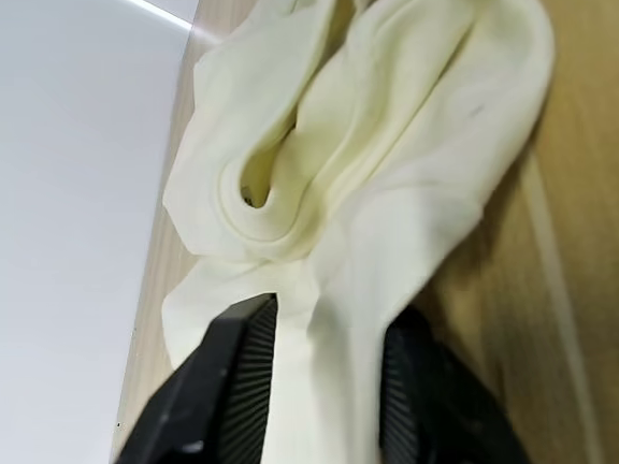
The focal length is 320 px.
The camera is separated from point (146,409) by six centimetres.
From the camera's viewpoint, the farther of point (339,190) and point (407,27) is point (339,190).
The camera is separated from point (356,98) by eleven centimetres.
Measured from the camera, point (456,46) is ten centimetres away.
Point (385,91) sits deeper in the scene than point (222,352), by four centimetres.
